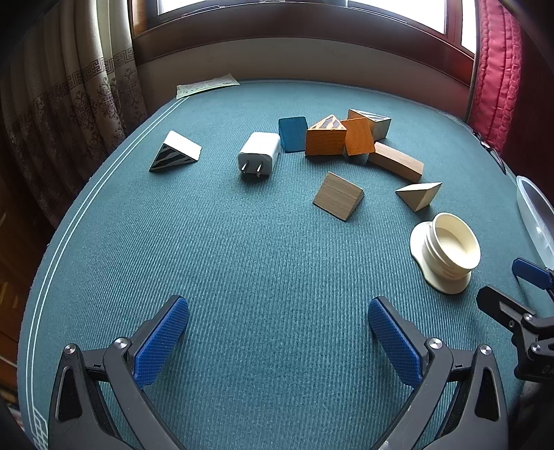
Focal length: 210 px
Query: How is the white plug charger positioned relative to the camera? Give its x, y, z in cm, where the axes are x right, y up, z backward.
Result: (-1.5, 6.7, -17.1)
